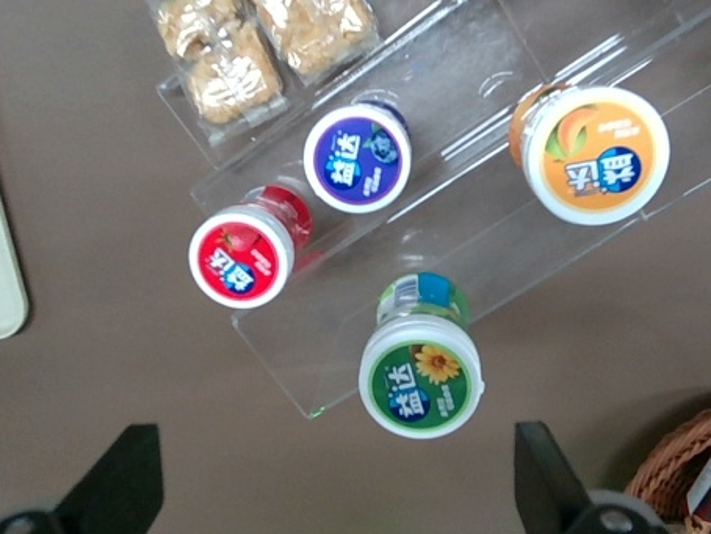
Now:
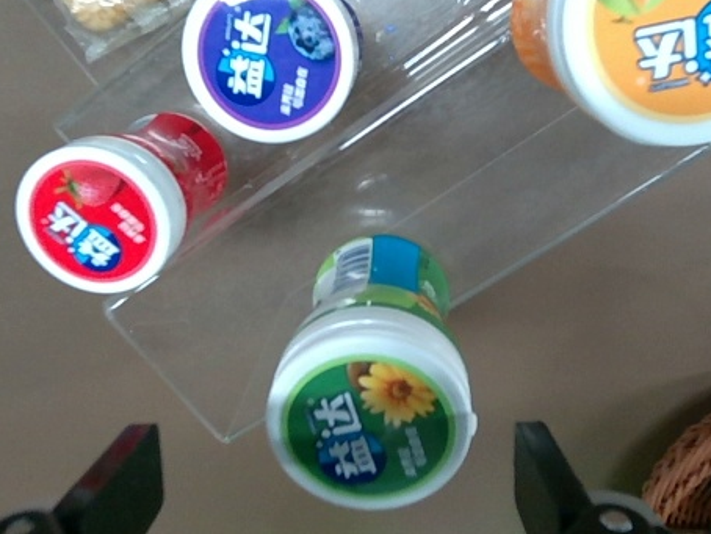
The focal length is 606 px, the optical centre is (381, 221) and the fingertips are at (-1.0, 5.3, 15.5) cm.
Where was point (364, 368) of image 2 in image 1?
[418, 348]
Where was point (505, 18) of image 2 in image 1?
[507, 128]
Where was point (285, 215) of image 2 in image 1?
[359, 258]
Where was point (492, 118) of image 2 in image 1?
[497, 196]
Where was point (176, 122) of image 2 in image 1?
[280, 193]
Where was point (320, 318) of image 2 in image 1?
[390, 321]
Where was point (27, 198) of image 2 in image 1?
[197, 245]
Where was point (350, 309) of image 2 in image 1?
[408, 315]
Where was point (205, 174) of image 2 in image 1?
[301, 228]
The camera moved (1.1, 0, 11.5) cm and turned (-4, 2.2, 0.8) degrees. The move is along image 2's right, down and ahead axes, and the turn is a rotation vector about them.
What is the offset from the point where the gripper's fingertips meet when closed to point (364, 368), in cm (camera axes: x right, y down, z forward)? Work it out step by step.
Match in image 1: (418, 348)
Lens distortion: small
With the camera's turn undone = (418, 348) rotated by (4, -2.2, -0.8) degrees = (396, 304)
Disparity in y = 304 - 368 = -64 px
Pixels from centre = 304 - 221 = 83 px
Depth = (focal length * move down - pixels from centre * move ahead) / disparity = (606 * 0 - 83 * 11.5) / (-64) = (0 - 954.5) / (-64) = -954.5 / (-64) = 14.9 cm
Right of the camera = (x - centre x) * depth / focal length = (364 - 381) * 14.9 / 606 = -0.4 cm
Down from the camera = (y - centre y) * depth / focal length = (368 - 221) * 14.9 / 606 = 3.6 cm
From the fingertips = (right, down, depth) - fingertips = (-0.4, 3.6, 14.9) - (-1.0, 5.3, 15.5) = (0.6, -1.7, -0.6) cm
Between the fingers? maybe
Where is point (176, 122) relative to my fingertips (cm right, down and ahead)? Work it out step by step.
Match in image 1: (280, 193)
Lens distortion: small
With the camera's turn undone = (280, 193) rotated by (4, -2.2, -0.8) degrees = (255, 152)
Disparity in x = 255 - 176 = 79 px
Pixels from centre = 255 - 381 = -126 px
Depth = (focal length * move right - pixels from centre * move ahead) / disparity = (606 * 1.1 - (-126) * 11.5) / 79 = (666.6 - (-1449)) / 79 = 2115.6 / 79 = 26.8 cm
Right of the camera = (x - centre x) * depth / focal length = (176 - 381) * 26.8 / 606 = -9.1 cm
Down from the camera = (y - centre y) * depth / focal length = (122 - 221) * 26.8 / 606 = -4.4 cm
From the fingertips = (right, down, depth) - fingertips = (-9.1, -4.4, 26.8) - (-1.0, 5.3, 15.5) = (-8.1, -9.7, 11.3) cm
Between the fingers? no
